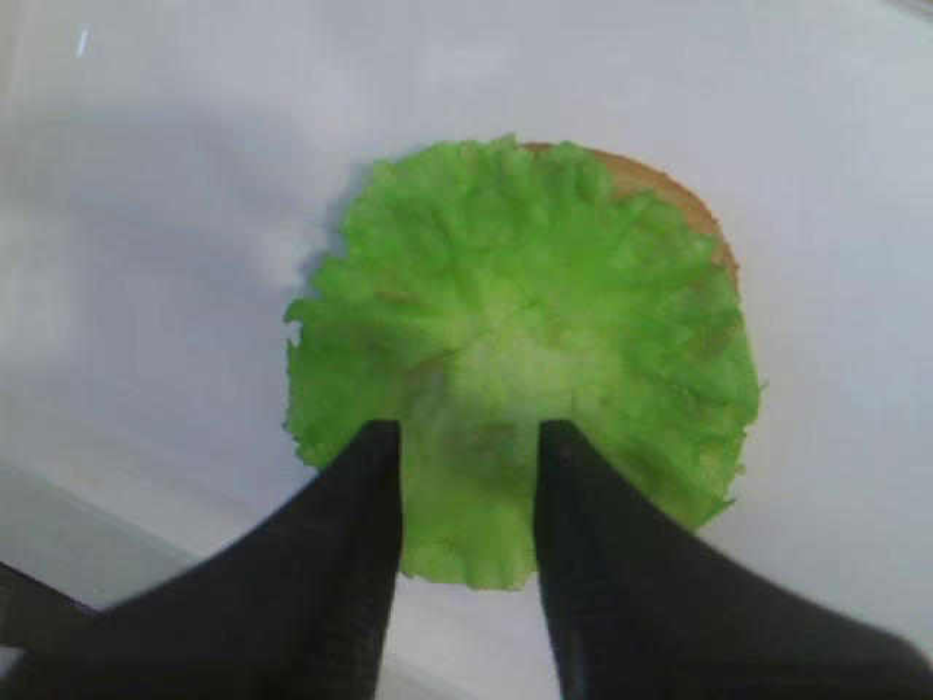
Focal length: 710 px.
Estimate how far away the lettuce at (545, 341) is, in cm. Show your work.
Actual size ≈ 12.0 cm
Endpoints: (287, 428), (731, 280)
Size in the image = √((731 - 287)² + (428 - 280)²) = 468 px
Depth = focal length × actual size / size in the image = 710 × 12.0 / 468 = 18.2 cm
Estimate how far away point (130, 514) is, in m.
0.235
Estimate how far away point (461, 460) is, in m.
0.190
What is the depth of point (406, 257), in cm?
18.0
